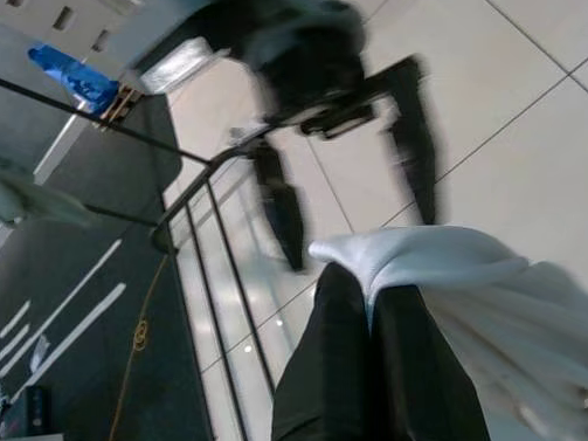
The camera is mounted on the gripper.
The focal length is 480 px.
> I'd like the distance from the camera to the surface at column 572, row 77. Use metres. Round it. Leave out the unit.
0.87
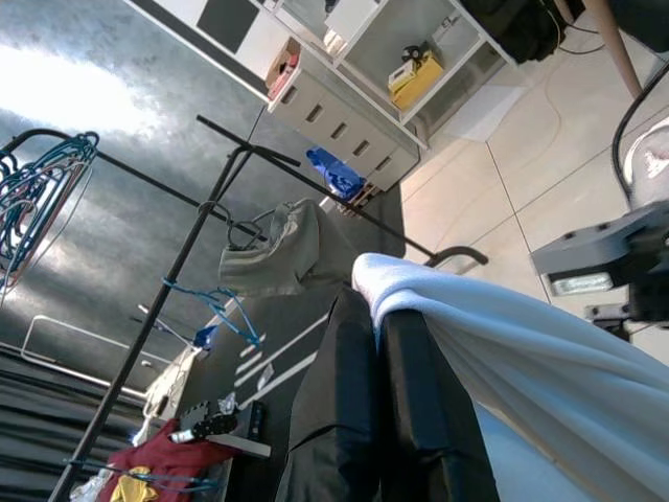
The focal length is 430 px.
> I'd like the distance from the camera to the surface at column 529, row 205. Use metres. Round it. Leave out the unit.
1.36
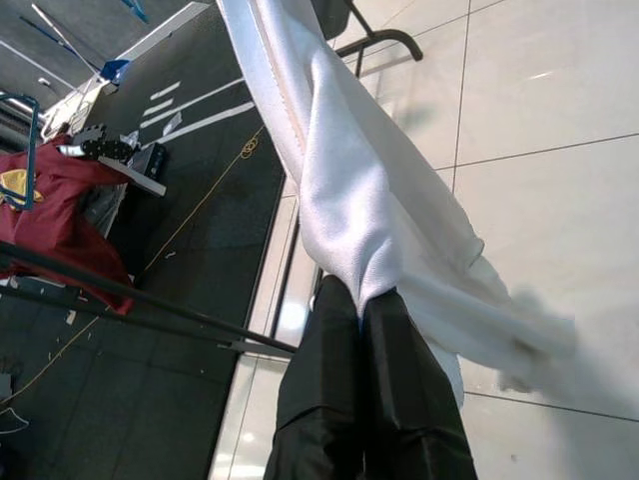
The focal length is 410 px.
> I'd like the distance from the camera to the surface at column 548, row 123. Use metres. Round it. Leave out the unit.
0.95
